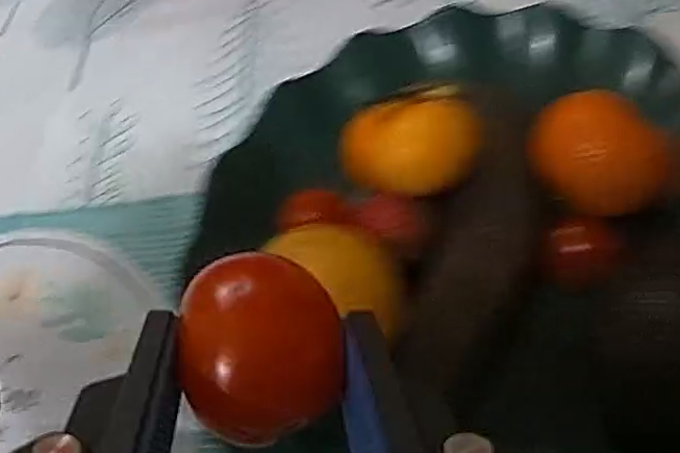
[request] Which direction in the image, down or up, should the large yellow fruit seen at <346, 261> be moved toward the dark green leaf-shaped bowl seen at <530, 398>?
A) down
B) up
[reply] A)
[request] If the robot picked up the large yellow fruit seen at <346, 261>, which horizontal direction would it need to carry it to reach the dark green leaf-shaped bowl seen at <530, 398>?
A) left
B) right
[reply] B)
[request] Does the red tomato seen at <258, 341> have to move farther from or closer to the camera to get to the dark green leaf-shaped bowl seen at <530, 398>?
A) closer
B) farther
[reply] B)
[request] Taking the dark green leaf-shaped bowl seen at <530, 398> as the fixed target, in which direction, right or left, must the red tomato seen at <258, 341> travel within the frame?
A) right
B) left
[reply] A)
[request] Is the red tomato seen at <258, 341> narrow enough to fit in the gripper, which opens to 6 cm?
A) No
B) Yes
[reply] B)
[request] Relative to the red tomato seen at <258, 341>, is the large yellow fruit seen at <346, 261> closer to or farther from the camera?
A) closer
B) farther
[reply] B)
